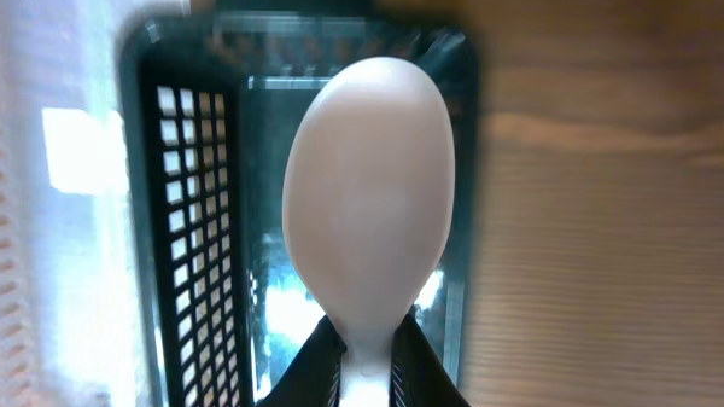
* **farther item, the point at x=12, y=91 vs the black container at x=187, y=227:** The point at x=12, y=91
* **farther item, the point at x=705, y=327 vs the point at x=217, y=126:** The point at x=705, y=327
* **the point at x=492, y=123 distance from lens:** 22.0 cm
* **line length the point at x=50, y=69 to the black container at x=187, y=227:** 14.3 cm
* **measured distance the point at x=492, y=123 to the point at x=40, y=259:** 28.9 cm
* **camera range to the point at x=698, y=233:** 22.9 cm
